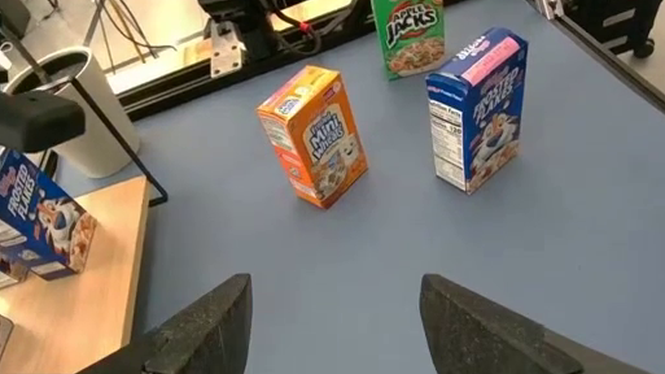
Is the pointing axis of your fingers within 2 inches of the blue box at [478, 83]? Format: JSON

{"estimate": false}

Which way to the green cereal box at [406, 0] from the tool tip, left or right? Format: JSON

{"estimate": "right"}

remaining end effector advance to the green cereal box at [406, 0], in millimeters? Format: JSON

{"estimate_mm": 410}

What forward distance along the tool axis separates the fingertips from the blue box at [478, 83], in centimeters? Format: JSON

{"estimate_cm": 23.0}

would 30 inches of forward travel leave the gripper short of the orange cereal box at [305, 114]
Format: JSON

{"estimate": false}

